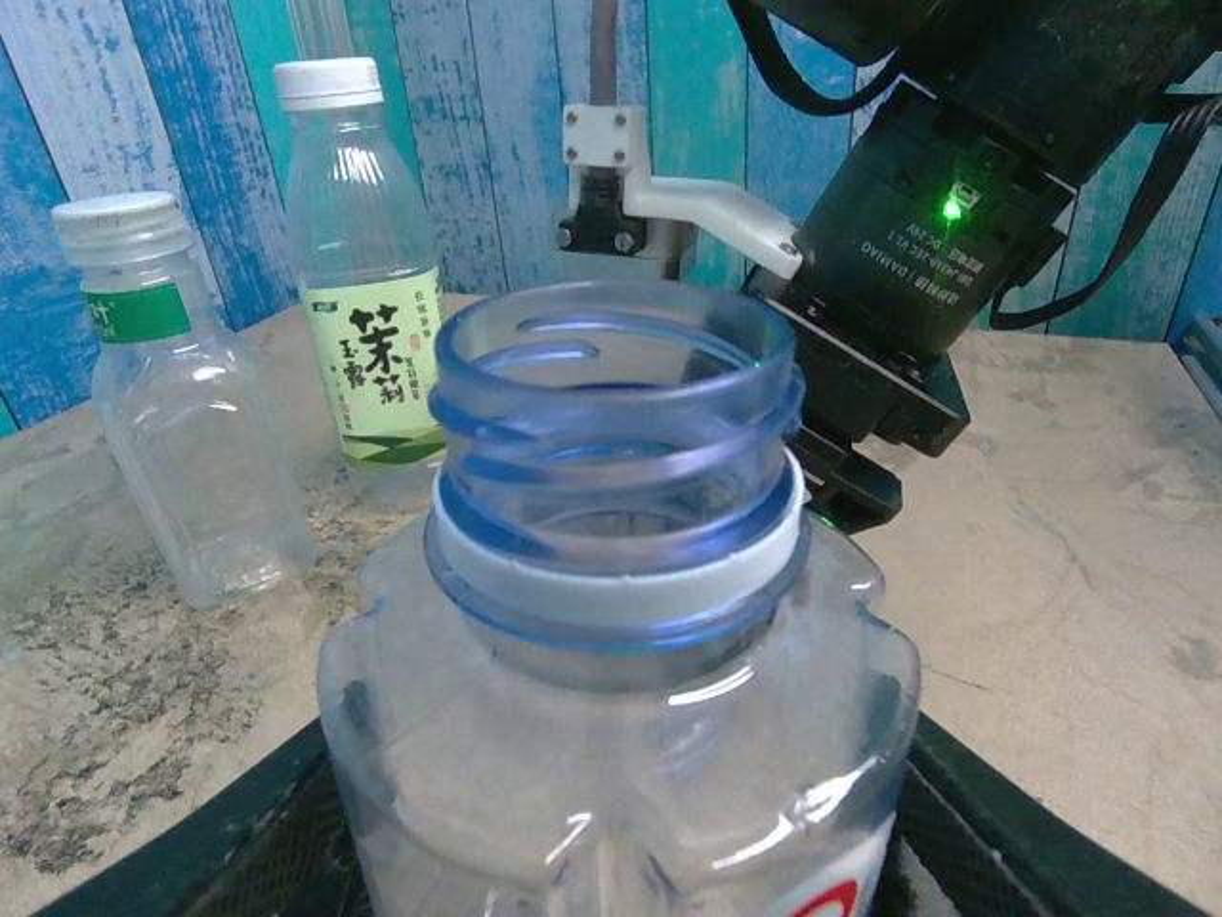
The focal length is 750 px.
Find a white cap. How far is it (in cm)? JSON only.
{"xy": [340, 81], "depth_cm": 28.8}
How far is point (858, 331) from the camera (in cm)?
20.3
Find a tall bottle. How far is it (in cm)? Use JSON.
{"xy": [358, 218], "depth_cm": 30.7}
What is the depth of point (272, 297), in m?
0.685
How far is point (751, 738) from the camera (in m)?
0.065
